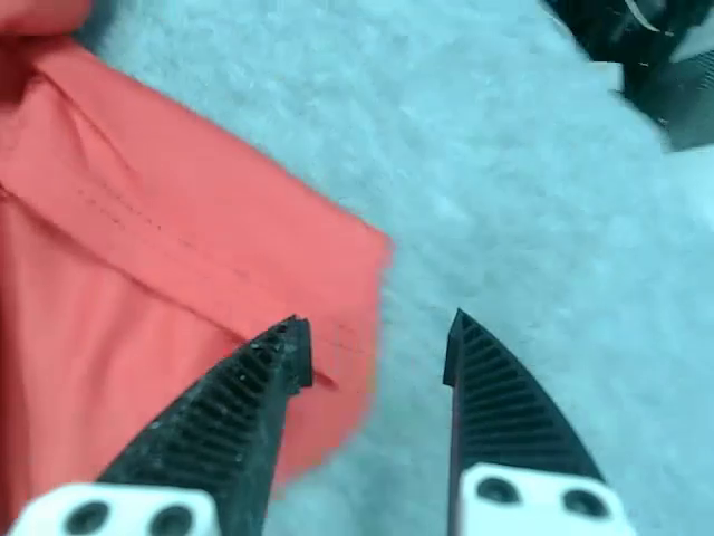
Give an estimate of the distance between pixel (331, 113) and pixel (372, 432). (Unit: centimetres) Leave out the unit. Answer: 11.9
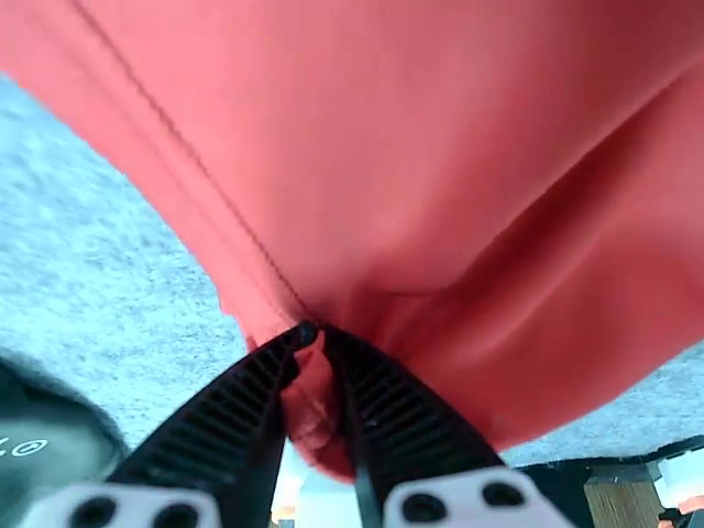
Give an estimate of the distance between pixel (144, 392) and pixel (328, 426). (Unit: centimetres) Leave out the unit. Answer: 11.5
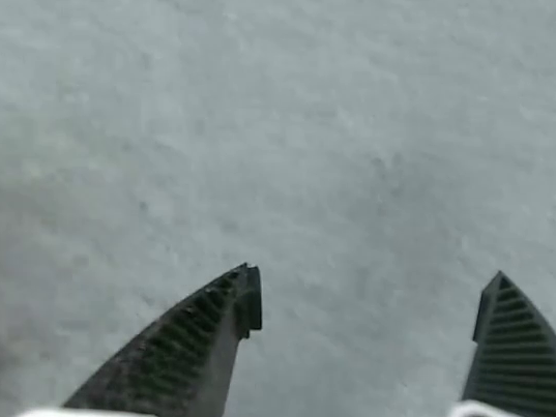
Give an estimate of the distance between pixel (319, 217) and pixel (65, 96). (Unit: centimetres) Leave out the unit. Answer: 19.7
